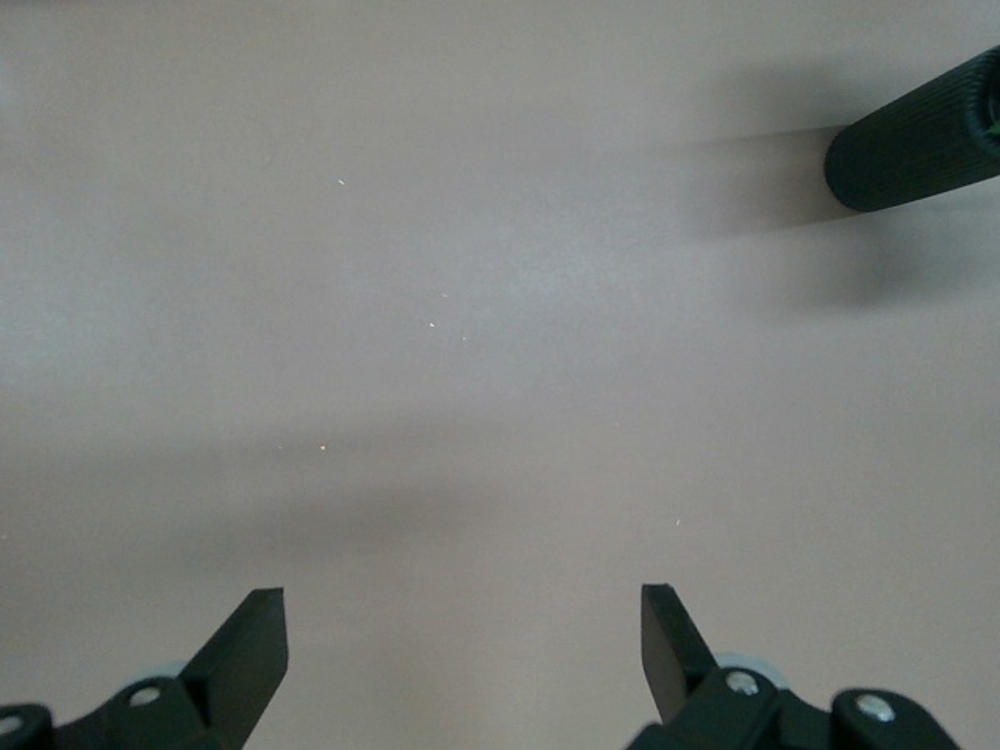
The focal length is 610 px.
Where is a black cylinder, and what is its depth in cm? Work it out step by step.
Location: (928, 144)
Endpoints: (903, 95), (950, 189)
Apparent span = sqrt((950 - 903)^2 + (189 - 95)^2) = 105 px
Physical span ≈ 9.1 cm
Distance = focal length * physical span / apparent span = 610 * 9.1 / 105 = 52.9 cm
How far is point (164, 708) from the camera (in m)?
0.101
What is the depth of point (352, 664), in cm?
65.7
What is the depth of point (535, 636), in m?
0.665
